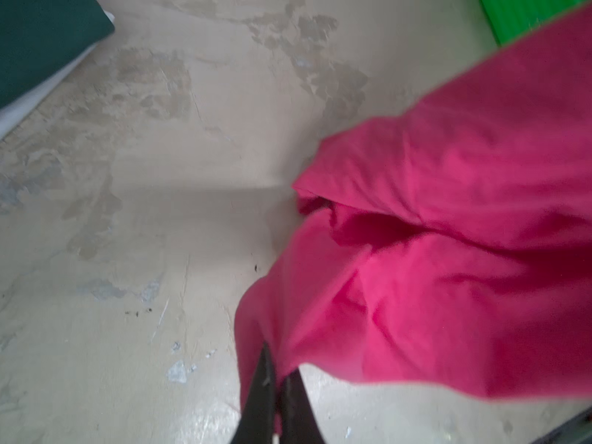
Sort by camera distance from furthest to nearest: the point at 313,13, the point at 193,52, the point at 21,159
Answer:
1. the point at 313,13
2. the point at 193,52
3. the point at 21,159

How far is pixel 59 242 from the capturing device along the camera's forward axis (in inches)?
7.92

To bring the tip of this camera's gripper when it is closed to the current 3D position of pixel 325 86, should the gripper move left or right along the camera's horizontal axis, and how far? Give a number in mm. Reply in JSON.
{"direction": "right", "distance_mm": 44}

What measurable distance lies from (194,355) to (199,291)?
51mm

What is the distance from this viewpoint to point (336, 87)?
0.316m

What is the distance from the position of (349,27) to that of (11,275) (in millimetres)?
452

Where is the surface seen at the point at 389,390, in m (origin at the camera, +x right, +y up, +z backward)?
(0.093, -0.160, -0.265)

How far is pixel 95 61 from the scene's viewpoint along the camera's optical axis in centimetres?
23.5

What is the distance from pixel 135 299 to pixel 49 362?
73 mm

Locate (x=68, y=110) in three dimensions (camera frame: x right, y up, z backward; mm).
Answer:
(-220, 101, -220)

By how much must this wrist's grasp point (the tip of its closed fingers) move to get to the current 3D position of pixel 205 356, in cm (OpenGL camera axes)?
(-7.3, -6.4, -12.5)

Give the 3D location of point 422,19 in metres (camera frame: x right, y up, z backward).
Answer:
(0.191, 0.288, -0.386)

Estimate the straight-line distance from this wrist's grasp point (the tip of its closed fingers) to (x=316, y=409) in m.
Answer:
0.188

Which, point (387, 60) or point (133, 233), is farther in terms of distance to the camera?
point (387, 60)

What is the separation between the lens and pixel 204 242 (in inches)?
9.31

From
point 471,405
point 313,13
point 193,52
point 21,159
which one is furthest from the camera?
point 313,13

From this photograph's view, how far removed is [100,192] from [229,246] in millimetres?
128

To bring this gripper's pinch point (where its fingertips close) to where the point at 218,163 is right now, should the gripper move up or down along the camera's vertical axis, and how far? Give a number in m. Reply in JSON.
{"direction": "up", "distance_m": 0.106}

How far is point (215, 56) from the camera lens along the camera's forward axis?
0.275 m

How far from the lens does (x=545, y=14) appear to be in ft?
1.175

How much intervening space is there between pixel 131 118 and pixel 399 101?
0.327m

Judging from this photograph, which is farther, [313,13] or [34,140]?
[313,13]

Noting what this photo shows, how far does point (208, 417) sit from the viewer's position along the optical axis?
0.213 m

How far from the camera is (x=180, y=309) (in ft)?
0.723

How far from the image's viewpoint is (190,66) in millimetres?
264

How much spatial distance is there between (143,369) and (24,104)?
24.3 centimetres

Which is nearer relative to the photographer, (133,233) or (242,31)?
(133,233)
